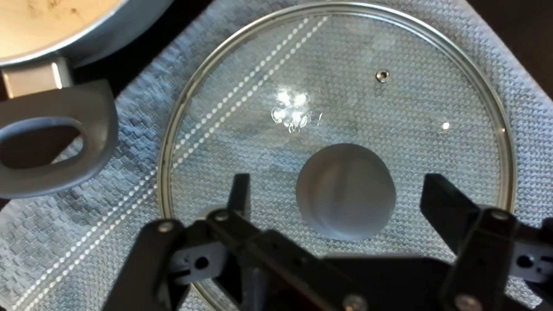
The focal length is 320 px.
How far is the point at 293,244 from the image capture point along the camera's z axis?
0.094m

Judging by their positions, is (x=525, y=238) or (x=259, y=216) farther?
(x=259, y=216)

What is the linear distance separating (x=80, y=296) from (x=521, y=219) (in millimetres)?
344

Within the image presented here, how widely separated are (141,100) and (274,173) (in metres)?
0.113

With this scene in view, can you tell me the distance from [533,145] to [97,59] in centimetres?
32.6

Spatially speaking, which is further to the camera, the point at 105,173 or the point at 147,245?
the point at 105,173

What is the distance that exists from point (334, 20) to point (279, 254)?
19.8cm

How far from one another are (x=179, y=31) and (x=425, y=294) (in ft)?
0.750

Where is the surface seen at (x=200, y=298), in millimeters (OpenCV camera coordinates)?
(-58, 107, 238)

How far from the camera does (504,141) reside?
243 mm

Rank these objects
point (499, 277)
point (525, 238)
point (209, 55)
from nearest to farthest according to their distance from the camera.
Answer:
point (499, 277) → point (525, 238) → point (209, 55)

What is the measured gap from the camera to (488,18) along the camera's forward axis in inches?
9.63

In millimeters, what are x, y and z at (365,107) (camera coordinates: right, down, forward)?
(66, -37, 240)

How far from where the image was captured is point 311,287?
7.4 centimetres

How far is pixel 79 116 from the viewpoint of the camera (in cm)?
17.3

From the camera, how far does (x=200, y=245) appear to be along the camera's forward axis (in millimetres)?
111

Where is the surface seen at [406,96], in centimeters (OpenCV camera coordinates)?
(9.7, -4.5, 24.0)

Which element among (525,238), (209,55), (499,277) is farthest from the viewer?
(209,55)

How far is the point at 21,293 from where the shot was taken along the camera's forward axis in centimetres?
24.0

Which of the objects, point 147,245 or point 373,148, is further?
point 373,148

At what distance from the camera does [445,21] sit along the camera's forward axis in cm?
23.8

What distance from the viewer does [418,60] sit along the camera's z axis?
0.783ft

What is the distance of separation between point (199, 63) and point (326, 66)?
0.095 metres
